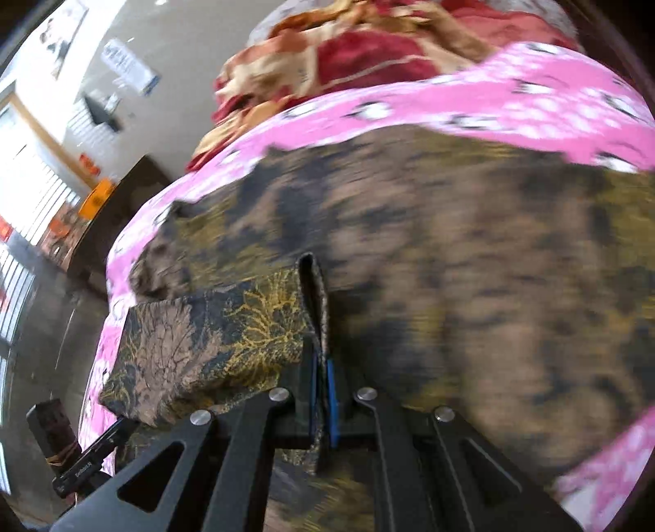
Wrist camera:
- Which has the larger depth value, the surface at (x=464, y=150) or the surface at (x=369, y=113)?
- The surface at (x=369, y=113)
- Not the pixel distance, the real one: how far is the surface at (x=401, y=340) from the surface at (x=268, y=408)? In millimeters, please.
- 66 millimetres
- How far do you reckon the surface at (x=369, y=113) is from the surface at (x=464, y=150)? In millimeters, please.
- 151 millimetres
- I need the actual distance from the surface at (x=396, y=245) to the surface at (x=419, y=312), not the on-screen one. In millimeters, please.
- 34 millimetres
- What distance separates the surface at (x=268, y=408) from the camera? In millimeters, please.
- 72 millimetres
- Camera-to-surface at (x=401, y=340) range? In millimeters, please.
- 107 millimetres
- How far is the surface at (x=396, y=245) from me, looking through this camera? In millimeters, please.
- 116 millimetres
